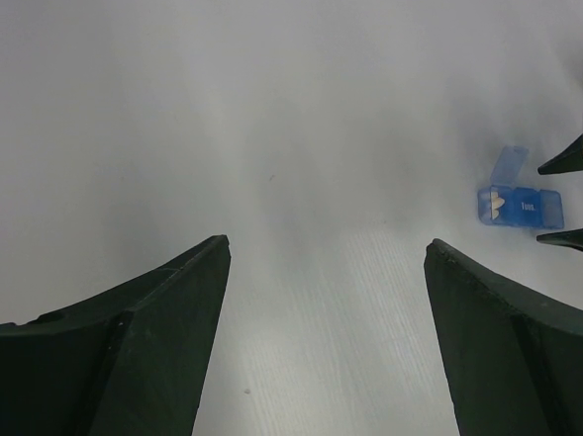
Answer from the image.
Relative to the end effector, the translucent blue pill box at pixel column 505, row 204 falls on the right.
